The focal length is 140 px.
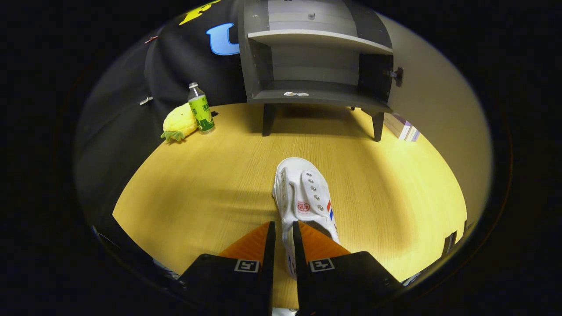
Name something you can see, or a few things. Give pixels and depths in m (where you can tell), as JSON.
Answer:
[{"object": "bottle", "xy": [201, 107], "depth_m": 0.356}, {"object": "shoe cabinet", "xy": [316, 52]}, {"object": "white shoe", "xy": [302, 197]}]

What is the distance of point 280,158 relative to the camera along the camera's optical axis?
0.323 metres

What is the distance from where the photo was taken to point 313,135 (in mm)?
382

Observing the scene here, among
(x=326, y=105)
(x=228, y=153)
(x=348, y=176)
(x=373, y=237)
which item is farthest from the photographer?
(x=326, y=105)

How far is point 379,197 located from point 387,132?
0.309 metres

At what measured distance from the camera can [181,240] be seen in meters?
0.179

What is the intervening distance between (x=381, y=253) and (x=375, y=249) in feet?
0.060

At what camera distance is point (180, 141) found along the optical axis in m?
0.419

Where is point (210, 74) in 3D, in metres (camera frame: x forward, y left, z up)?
(0.490, 0.351, 0.490)

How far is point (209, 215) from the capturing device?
0.224 m

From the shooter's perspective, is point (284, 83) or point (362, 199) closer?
point (362, 199)

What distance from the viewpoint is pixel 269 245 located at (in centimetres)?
9.2

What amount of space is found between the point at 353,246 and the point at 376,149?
0.288 metres

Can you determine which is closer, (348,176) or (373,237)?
(373,237)

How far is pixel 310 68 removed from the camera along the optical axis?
0.433 m

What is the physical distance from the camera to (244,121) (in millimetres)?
469

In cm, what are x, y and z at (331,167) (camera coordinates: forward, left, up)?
(29.4, -9.9, -1.0)

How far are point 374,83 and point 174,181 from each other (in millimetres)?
659
